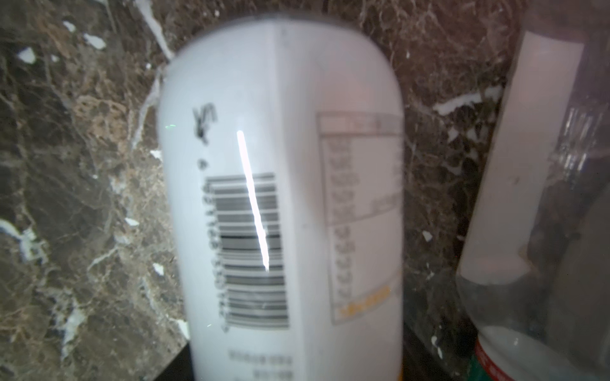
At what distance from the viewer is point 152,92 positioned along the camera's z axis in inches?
4.04

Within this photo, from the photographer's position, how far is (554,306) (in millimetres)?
128

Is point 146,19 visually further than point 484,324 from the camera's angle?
No

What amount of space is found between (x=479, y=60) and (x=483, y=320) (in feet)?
0.445

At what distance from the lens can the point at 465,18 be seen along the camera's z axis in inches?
4.21

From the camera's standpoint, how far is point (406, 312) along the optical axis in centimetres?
12.4

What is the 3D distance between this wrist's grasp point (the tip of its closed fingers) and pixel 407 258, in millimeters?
68

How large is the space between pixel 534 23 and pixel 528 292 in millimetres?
137

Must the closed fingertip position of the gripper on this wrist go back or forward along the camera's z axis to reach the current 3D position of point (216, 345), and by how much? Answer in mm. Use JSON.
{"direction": "back", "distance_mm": 53}

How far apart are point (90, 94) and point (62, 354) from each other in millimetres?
129

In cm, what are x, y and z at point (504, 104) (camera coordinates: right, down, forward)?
(8.9, -3.8, 9.4)

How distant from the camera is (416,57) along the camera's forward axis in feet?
0.353

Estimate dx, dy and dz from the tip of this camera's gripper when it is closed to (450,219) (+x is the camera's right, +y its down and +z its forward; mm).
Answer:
(83, -39, 24)

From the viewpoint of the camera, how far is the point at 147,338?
0.381 feet

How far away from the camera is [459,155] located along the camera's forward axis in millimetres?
115

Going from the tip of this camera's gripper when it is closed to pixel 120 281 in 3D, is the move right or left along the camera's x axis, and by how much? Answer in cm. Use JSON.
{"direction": "left", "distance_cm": 9.4}

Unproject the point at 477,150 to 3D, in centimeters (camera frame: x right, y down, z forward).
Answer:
(9.4, -2.4, 11.5)

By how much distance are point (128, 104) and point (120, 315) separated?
0.335 ft

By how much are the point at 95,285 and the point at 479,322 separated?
0.705 ft

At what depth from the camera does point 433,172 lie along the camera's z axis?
0.377ft

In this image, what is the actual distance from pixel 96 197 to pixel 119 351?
79 millimetres

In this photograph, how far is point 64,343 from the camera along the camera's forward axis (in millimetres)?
114

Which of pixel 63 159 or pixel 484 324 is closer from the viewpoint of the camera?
pixel 63 159

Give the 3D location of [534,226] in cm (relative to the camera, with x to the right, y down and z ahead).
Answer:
(13.2, 1.5, 12.1)
